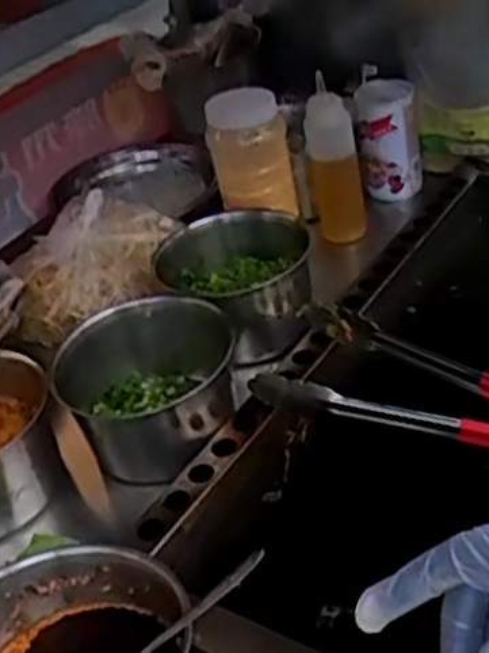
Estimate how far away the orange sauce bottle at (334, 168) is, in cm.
92.1
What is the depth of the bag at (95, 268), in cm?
87.8
